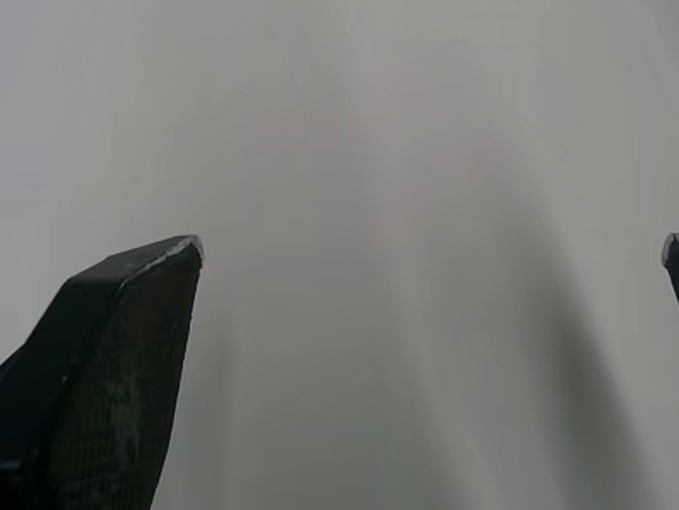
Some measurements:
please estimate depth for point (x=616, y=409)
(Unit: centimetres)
About 12.5 centimeters.

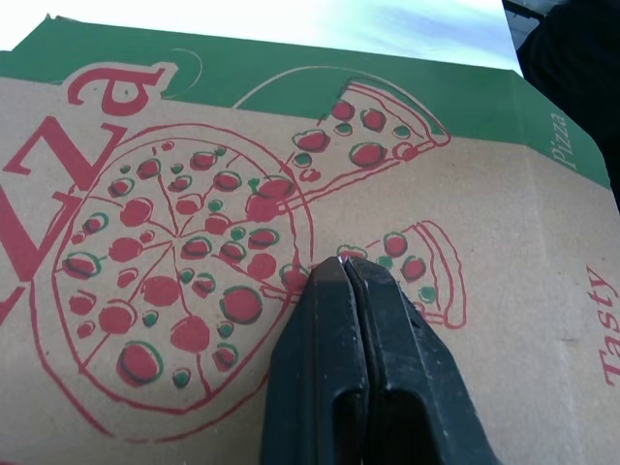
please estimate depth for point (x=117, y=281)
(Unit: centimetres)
About 10.0 centimeters.

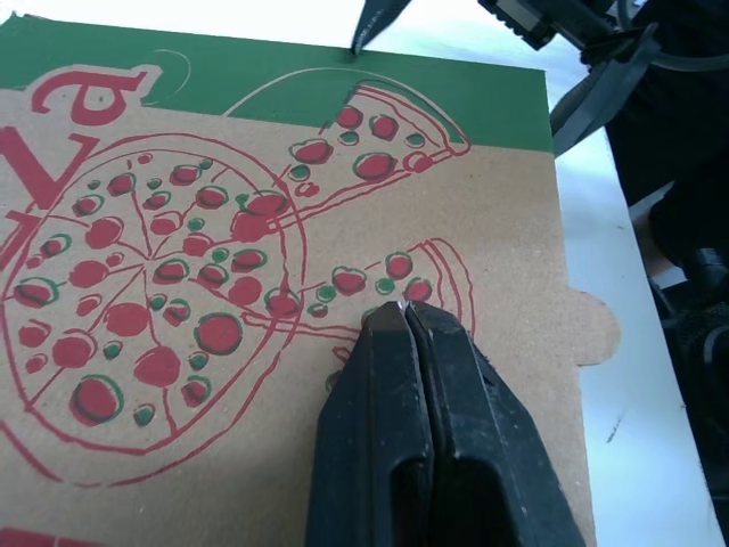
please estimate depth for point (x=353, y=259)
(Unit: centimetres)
About 11.3 centimeters.

